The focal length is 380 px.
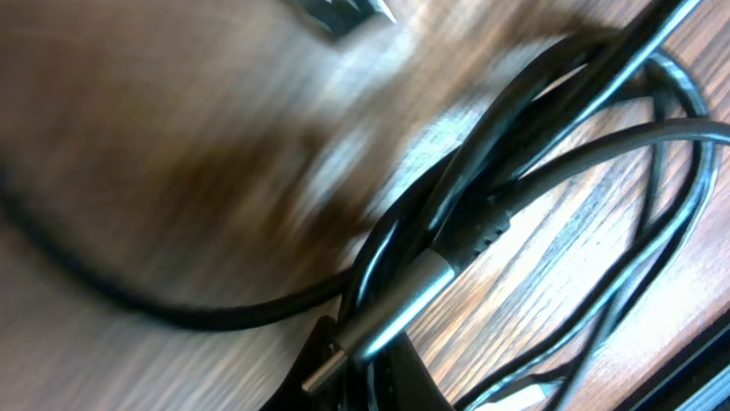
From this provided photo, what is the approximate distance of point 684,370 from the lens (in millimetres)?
214

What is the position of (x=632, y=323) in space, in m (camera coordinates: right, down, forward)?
(0.122, 0.054, 0.168)

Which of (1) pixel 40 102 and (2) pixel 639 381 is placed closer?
(1) pixel 40 102

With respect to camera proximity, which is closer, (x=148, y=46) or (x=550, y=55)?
(x=148, y=46)

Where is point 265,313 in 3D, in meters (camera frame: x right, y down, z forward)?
(-0.022, 0.024, 0.082)

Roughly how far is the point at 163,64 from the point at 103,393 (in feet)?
0.234

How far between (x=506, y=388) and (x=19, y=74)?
17.1 cm

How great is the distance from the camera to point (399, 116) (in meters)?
0.070

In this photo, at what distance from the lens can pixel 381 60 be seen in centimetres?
6.4

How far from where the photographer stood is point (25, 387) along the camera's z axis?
0.236 ft

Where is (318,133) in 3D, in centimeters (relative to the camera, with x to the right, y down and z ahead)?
(-0.8, -1.3, 6.6)

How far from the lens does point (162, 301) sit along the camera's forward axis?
0.239ft

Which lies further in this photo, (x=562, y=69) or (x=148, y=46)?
(x=562, y=69)

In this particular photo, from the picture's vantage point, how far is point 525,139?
76 millimetres

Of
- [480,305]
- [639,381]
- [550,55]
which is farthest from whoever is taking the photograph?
[639,381]

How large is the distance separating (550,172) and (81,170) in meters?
0.084

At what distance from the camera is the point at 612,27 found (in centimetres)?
7.6

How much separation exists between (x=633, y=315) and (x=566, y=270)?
70 millimetres

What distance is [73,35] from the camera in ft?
0.155

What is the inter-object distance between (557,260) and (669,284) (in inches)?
3.37

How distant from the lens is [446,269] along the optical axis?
69 millimetres

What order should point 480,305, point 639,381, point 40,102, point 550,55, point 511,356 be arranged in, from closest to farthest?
point 40,102
point 550,55
point 480,305
point 511,356
point 639,381

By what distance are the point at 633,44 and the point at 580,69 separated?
1.0 centimetres
